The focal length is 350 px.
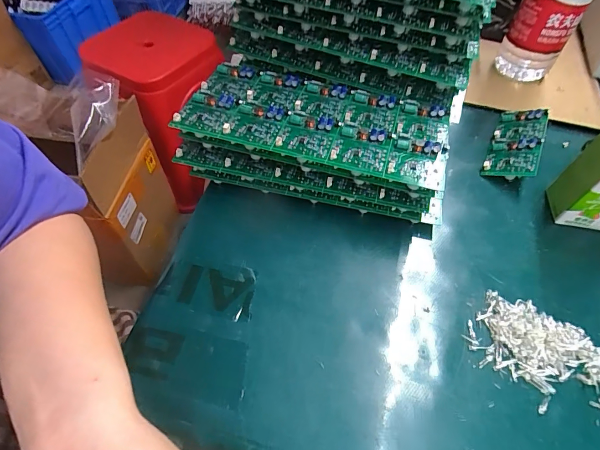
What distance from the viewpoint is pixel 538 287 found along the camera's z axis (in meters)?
0.28

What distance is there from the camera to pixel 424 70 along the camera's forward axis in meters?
0.32

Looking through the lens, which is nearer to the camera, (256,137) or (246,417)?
(246,417)

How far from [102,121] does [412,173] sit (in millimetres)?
675

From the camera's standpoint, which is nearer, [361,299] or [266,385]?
[266,385]

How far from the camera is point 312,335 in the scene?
0.26m

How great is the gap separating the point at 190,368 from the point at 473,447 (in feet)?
0.63

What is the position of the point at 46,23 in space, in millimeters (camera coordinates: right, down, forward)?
(-924, -737, 1286)

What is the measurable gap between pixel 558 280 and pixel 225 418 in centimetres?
27.9

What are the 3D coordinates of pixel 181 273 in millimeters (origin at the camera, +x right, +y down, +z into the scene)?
(-95, 39, 282)

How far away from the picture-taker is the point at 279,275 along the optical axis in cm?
28.6

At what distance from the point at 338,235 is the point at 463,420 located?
0.16 m

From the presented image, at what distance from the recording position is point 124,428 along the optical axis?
159 millimetres

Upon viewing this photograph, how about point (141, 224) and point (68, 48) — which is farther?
point (68, 48)

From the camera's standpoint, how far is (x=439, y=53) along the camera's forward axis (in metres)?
0.32

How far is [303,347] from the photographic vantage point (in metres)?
0.26

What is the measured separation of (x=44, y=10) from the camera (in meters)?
1.29

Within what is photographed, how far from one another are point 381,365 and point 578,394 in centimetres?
13.4

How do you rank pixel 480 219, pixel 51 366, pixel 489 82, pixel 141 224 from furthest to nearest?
pixel 141 224 → pixel 489 82 → pixel 480 219 → pixel 51 366

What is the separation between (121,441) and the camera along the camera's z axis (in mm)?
154

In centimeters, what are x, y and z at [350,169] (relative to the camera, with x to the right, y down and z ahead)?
(4.0, -4.4, 27.6)

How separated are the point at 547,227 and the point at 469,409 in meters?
0.18

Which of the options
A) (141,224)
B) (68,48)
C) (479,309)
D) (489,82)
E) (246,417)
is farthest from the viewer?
(68,48)
